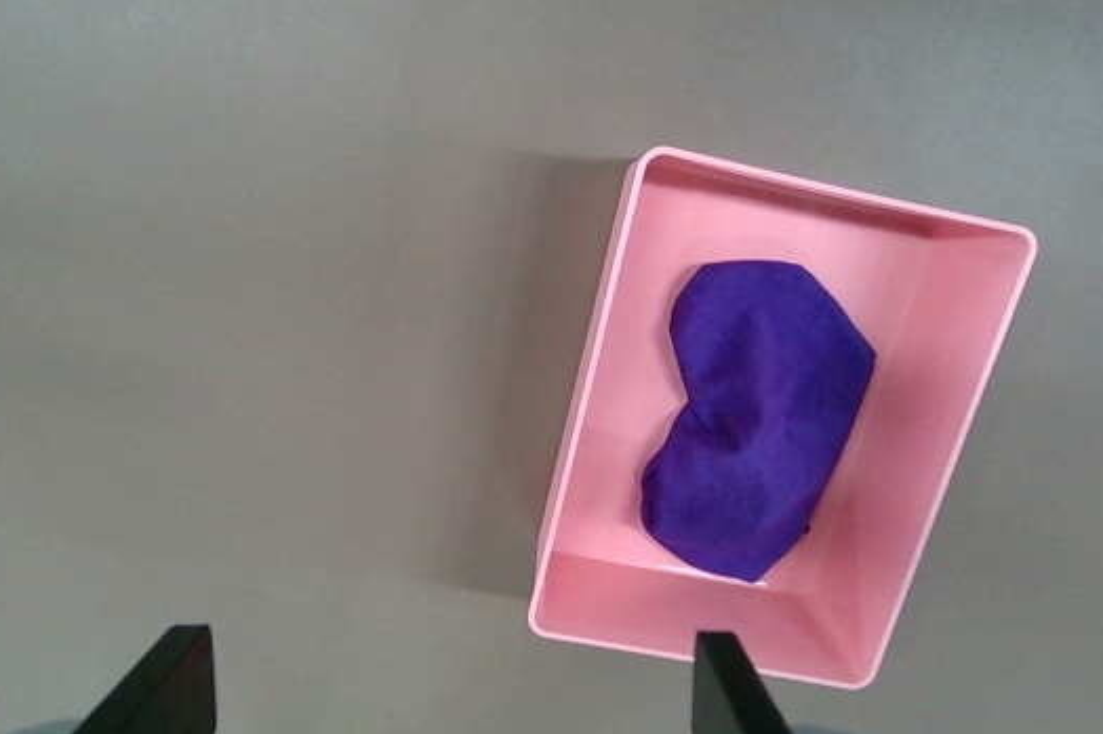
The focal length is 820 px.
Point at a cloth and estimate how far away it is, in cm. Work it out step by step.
Pixel: (754, 413)
Endpoints: (720, 575), (789, 263)
Apparent span = √((789 - 720)² + (575 - 263)²) = 320 px
Physical span ≈ 23.7 cm
Depth = focal length · physical span / apparent span = 820 · 23.7 / 320 = 60.7 cm
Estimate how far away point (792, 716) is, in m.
0.67
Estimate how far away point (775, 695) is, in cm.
66.4
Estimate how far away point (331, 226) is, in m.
0.56
